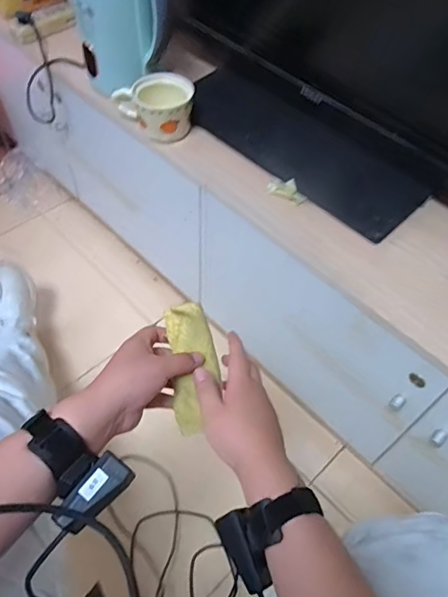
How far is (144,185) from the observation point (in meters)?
1.159

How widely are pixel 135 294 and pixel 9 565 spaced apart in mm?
858

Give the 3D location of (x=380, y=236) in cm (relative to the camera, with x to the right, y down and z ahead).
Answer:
(24.3, -9.7, 73.5)

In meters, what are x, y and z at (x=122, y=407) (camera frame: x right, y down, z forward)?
(-0.097, 0.104, 0.450)

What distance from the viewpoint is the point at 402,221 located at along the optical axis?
0.751m

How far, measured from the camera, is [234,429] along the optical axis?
443 millimetres

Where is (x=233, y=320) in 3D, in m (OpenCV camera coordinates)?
(0.021, 0.050, 1.083)

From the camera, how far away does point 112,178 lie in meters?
1.201

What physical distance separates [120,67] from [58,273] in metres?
0.616

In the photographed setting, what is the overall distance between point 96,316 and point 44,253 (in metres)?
0.234

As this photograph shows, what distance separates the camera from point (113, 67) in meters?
0.875

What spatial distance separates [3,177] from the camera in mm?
1443

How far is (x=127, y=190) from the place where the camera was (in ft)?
3.944

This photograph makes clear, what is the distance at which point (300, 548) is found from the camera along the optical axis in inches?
14.71

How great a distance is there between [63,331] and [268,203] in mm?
754

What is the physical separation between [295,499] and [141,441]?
2.431 ft

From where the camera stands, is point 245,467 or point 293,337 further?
point 293,337

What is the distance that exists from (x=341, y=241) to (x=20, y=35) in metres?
0.852

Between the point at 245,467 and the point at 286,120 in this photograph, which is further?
the point at 286,120

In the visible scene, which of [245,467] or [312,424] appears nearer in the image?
[245,467]

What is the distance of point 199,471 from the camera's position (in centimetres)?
105.4

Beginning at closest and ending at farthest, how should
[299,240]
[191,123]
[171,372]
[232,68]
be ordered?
[171,372]
[299,240]
[191,123]
[232,68]

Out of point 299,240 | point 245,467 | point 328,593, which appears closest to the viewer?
point 328,593
